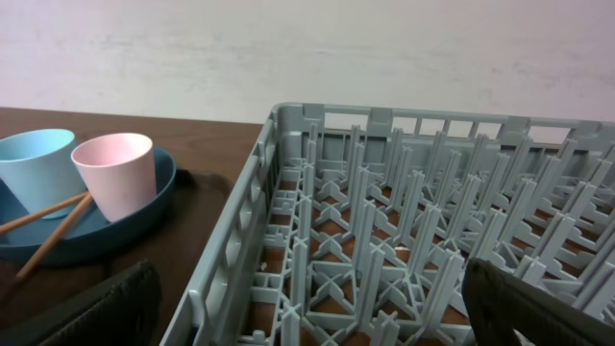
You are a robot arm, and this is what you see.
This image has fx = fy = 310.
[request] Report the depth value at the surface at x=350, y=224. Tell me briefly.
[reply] Depth: 0.344 meters.
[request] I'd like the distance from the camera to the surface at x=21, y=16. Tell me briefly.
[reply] It's about 0.549 meters away.
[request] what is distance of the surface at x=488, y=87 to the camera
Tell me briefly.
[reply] It's roughly 0.529 meters from the lens.
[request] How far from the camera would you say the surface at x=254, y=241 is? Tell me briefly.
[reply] The surface at x=254, y=241 sits about 0.285 meters away.
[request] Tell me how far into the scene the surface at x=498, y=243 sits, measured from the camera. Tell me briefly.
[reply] About 0.326 meters from the camera.
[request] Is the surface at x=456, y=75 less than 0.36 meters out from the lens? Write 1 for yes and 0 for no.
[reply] 0
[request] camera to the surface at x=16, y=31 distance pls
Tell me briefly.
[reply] It's 0.563 meters away.
